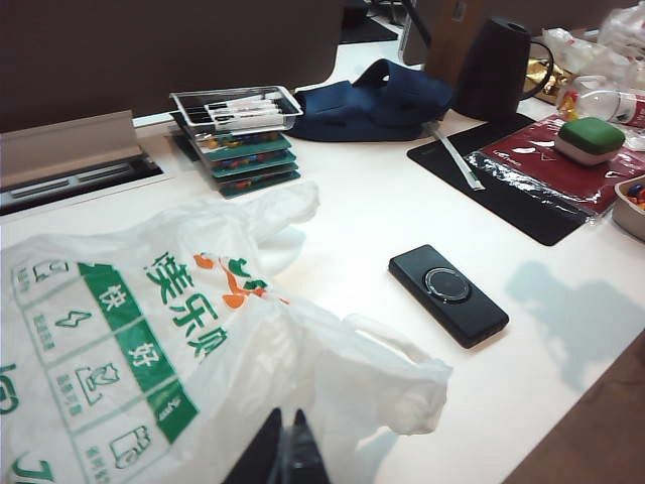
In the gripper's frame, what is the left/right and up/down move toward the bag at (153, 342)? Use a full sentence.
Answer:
It's 10.8 cm left and 12.3 cm down in the gripper's frame.
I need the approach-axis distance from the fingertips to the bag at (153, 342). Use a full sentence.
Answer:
The gripper's remaining advance to be level with the bag at (153, 342) is 16.6 cm.
